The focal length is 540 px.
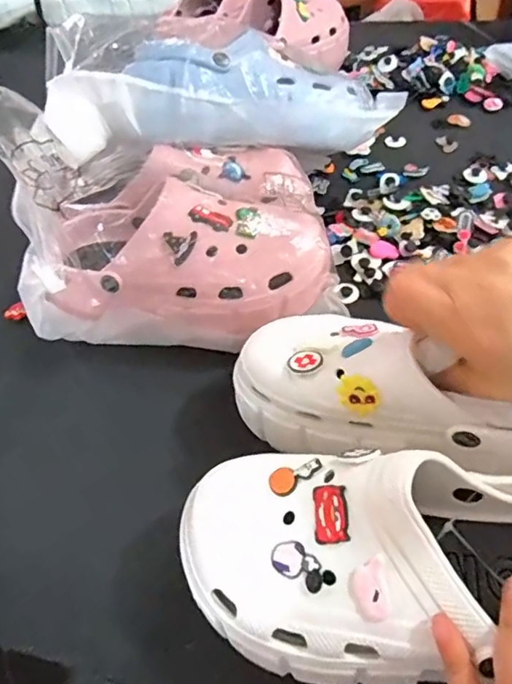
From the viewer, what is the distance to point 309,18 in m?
0.717

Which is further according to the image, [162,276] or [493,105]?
[493,105]

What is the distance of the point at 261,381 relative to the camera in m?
0.371

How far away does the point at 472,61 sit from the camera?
2.406ft

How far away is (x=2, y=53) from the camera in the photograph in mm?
993

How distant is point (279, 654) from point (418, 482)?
11.9cm

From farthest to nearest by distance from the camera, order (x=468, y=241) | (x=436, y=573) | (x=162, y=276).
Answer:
(x=468, y=241) > (x=162, y=276) > (x=436, y=573)

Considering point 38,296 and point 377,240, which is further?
point 377,240

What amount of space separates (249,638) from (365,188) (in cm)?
47.2

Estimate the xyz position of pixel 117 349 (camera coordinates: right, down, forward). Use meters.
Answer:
(-0.127, 0.007, 0.493)

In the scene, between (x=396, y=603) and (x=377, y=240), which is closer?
(x=396, y=603)

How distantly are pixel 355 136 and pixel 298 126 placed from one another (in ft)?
0.206

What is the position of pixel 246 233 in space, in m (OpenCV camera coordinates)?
(-0.008, -0.087, 0.428)

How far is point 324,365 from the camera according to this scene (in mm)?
353

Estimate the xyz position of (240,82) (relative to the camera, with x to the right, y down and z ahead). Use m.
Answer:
(-0.015, -0.242, 0.492)

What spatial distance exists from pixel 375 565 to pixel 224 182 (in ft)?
1.114

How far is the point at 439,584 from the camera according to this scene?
267mm

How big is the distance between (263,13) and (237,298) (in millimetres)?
540

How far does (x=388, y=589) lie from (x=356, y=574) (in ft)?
0.056

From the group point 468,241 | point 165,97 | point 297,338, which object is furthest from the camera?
point 468,241

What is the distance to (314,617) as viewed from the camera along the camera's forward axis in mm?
278

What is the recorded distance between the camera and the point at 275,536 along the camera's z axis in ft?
0.989

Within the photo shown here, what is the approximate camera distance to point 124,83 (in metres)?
0.461
